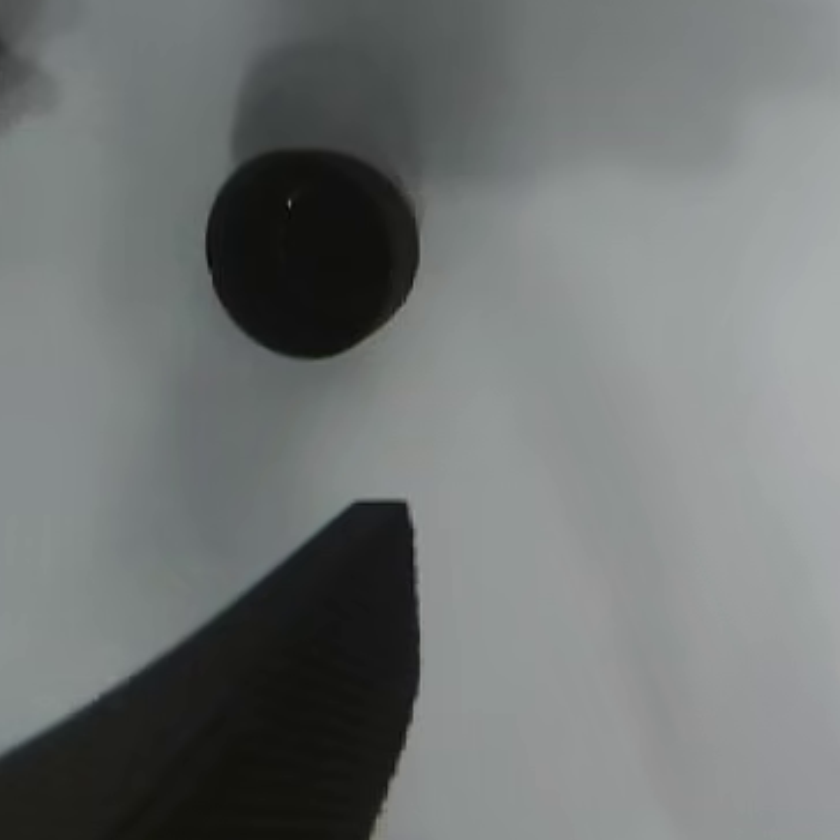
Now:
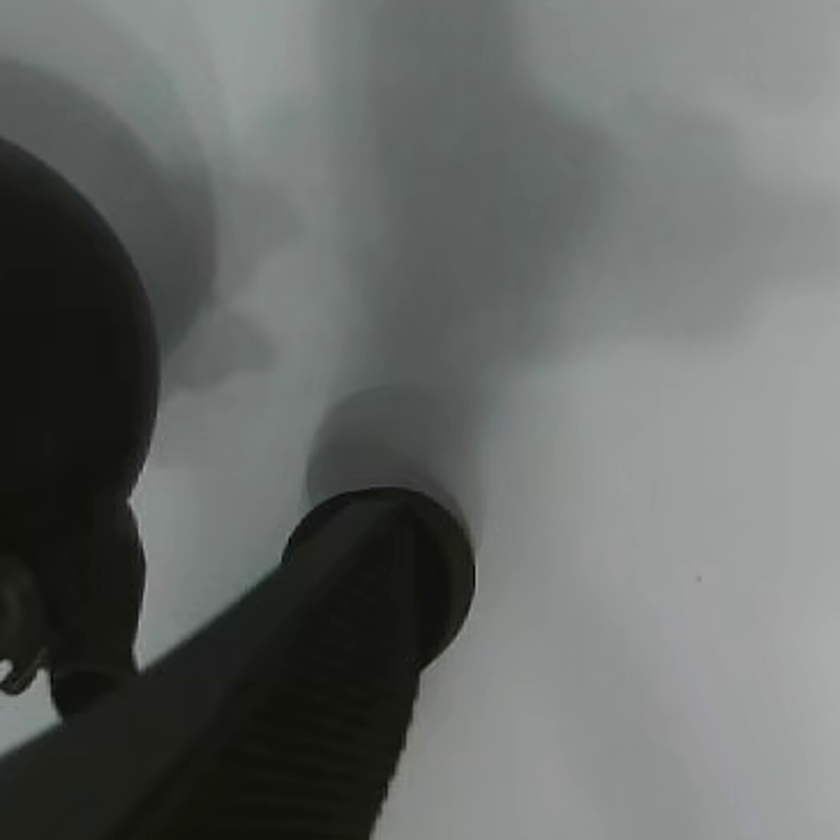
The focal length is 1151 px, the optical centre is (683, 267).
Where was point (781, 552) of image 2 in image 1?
[762, 223]
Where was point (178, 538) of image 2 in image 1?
[111, 208]
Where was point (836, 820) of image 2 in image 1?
[812, 487]
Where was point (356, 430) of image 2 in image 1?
[295, 91]
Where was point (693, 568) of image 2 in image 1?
[668, 240]
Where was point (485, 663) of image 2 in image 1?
[450, 337]
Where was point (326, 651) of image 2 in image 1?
on the gripper
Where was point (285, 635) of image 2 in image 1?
on the gripper
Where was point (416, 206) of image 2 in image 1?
out of view
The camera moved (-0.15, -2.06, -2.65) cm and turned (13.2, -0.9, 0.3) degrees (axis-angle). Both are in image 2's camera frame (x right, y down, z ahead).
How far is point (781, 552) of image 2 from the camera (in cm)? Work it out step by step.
Match in image 1: (762, 223)
Lens distortion: small
With the camera's turn undone = (762, 223) rotated by (-13.2, 0.9, -0.3) degrees = (782, 491)
Parallax in y = 491 - 552 = -61 px
Pixels from centre = 491 - 267 = 224 px
Depth = (focal length · move down - pixels from centre · move ahead) / parallax = (1151 · (-2.06) - 224 · (-2.65)) / (-61) = (-2371.06 - (-593.6)) / (-61) = -1777.46 / (-61) = 29.1 cm
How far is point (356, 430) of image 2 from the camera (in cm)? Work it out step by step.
Match in image 1: (295, 91)
Lens distortion: small
With the camera's turn undone = (295, 91) rotated by (-13.2, 0.9, -0.3) degrees = (318, 360)
Parallax in y = 360 - 430 = -70 px
Pixels from centre = 360 - 267 = 93 px
Depth = (focal length · move down - pixels from centre · move ahead) / parallax = (1151 · (-2.06) - 93 · (-2.65)) / (-70) = (-2371.06 - (-246.45)) / (-70) = -2124.61 / (-70) = 30.4 cm
